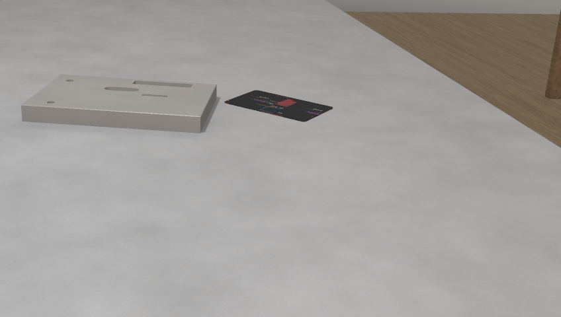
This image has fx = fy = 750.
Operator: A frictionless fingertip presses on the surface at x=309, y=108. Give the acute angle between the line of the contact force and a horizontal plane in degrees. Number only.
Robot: 90
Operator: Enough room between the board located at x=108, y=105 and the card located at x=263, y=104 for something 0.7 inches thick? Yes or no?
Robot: No
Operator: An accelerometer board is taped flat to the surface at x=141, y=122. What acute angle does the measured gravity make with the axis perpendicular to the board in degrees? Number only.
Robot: 90
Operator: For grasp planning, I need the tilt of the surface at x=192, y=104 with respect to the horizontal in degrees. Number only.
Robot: 0
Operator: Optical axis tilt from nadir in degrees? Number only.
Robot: 69
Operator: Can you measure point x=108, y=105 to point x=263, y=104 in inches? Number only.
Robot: 5.7
